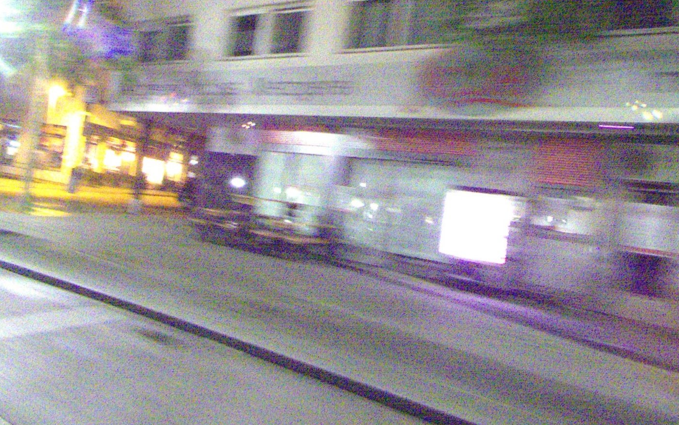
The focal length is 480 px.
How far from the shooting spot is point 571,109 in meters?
8.07

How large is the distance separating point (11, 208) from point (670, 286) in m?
14.9

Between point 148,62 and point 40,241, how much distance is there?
845 centimetres

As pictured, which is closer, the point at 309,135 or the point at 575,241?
the point at 575,241

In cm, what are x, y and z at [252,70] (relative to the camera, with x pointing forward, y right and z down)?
(1245, -223, -353)

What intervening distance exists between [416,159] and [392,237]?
5.91 feet

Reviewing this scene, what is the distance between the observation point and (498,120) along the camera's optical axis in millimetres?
8810

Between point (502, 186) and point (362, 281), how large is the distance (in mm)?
3544

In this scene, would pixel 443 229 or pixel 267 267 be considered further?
pixel 443 229

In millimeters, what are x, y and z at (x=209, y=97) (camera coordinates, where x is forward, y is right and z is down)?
(13279, -3525, -3032)

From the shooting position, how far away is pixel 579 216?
8.94 metres

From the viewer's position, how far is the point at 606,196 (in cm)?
859

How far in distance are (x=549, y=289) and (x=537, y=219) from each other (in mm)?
1328

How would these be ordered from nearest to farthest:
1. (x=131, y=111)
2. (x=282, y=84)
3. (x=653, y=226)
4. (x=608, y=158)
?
1. (x=653, y=226)
2. (x=608, y=158)
3. (x=282, y=84)
4. (x=131, y=111)

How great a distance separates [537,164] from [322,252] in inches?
216

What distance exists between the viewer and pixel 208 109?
43.6 ft

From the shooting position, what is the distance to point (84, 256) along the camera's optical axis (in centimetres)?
760

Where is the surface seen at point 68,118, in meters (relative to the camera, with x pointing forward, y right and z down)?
(35.76, -19.51, -6.58)

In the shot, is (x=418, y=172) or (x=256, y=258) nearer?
(x=256, y=258)

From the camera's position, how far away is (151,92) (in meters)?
14.7

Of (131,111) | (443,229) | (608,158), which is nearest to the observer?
(608,158)

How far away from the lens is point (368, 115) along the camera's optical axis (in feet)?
34.1

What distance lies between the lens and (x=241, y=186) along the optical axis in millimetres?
13495
